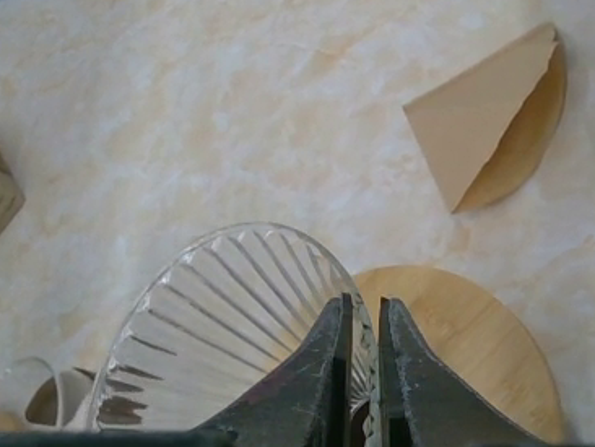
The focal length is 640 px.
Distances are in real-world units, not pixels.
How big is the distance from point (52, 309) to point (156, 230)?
126 millimetres

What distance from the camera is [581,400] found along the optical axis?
312 millimetres

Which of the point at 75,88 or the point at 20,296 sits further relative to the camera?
the point at 75,88

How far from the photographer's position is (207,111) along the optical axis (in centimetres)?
57.5

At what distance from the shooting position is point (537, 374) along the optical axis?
0.19 meters

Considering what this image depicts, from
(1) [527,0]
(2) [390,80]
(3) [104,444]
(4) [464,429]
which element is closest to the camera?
(3) [104,444]

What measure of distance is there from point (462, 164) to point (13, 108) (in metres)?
0.59

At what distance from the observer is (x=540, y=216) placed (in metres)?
0.36

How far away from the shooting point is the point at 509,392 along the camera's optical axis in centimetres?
19.6

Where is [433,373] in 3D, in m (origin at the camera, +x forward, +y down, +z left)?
(0.096, 0.023, -0.021)

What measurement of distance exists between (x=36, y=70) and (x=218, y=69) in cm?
30.2

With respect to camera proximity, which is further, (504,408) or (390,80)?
(390,80)

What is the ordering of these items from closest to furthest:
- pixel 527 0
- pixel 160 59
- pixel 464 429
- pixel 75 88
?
pixel 464 429
pixel 527 0
pixel 160 59
pixel 75 88

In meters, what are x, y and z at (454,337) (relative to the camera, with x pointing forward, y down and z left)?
(0.214, 0.039, -0.054)

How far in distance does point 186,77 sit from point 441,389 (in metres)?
0.56

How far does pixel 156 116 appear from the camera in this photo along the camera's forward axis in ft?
2.01

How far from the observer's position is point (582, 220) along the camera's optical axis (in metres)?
0.35

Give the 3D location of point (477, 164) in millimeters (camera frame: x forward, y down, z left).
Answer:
(356, -34, -103)

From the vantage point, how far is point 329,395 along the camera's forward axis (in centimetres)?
9.1

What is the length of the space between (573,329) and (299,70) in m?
0.31

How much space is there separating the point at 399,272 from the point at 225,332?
7.8 centimetres

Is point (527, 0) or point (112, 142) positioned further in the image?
point (112, 142)

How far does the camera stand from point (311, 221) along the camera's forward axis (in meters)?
0.46
